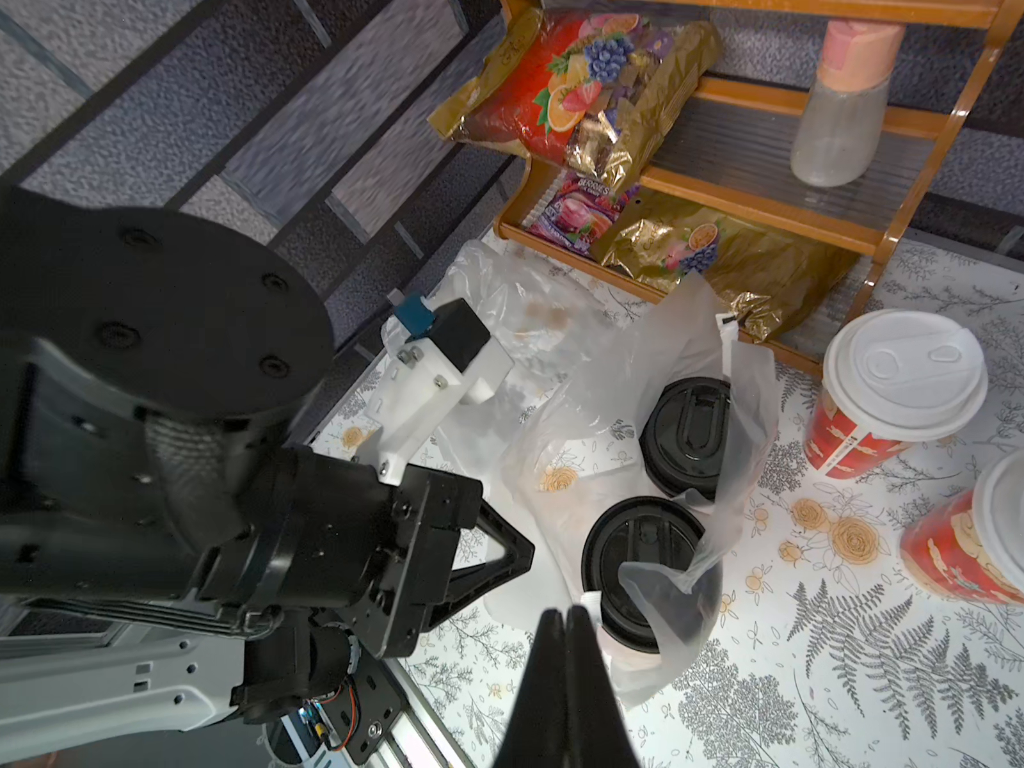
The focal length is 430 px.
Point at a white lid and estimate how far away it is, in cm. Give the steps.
Pixel: (905, 374)
Opposite edges: (905, 310), (905, 440)
Size in the image = 440 - 310 = 130 px
True size ~ 8.3 cm
Distance = focal length * true size / size in the image = 430 * 8.3 / 130 = 27.5 cm
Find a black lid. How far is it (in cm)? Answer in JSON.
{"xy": [687, 425], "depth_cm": 30.5}
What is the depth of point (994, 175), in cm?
43.9
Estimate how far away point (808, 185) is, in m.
0.39
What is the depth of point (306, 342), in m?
0.11
